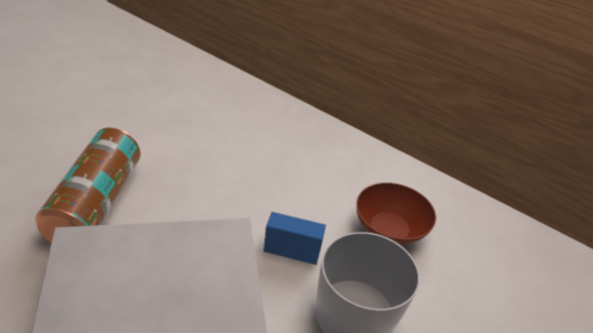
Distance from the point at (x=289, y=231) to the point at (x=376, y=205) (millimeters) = 124
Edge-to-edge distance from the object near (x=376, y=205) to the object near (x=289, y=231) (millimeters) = 42
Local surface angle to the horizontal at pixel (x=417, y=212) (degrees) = 49
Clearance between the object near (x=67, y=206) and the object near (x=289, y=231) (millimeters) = 155
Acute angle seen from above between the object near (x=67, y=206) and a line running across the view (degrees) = 82
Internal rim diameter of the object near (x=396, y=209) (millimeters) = 78
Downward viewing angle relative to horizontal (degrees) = 40
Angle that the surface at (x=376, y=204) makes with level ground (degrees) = 42
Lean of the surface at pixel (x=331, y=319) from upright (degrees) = 5
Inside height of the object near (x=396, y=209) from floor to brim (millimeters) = 25
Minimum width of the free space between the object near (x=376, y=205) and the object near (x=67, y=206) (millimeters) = 237
